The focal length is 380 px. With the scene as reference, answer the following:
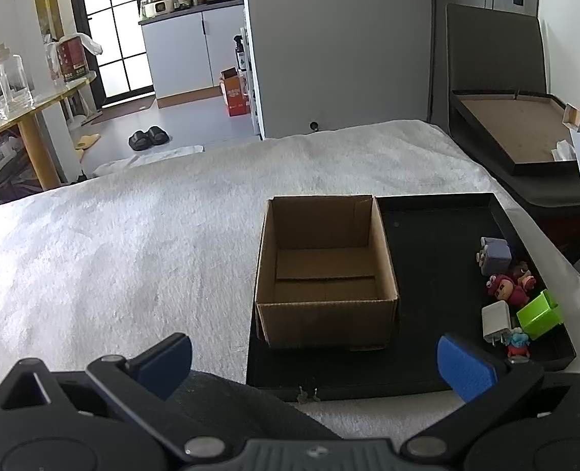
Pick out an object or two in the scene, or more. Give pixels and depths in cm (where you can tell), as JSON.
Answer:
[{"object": "empty open cardboard box", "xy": [327, 270], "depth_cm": 52.6}, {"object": "white blanket", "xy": [91, 253], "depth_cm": 64.6}, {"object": "green block", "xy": [540, 315], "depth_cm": 37.8}, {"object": "black tray", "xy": [427, 263], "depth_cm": 52.8}, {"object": "white charger plug", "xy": [495, 320], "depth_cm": 41.1}, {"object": "round side table", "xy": [20, 125]}]

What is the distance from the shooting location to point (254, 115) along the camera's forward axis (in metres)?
1.99

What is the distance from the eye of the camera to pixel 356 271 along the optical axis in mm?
518

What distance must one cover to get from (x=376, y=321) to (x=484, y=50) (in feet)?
3.06

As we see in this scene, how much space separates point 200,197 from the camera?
756 mm

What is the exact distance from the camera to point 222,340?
463 mm

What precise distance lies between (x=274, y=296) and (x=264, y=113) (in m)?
1.44

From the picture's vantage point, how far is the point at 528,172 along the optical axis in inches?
27.75

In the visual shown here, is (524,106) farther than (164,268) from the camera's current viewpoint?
Yes

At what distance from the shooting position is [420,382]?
14.27 inches

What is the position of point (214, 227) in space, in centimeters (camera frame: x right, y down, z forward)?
(-13.3, -1.4, 66.4)

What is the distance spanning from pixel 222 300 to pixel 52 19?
3.26 meters

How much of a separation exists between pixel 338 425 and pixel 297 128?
5.424 feet

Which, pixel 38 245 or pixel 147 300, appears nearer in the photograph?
pixel 147 300

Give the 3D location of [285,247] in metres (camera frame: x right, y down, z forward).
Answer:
(-0.007, 0.018, 0.568)

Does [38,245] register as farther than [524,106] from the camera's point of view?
No

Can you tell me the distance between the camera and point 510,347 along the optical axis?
0.40 m

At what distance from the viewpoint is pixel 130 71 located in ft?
9.40
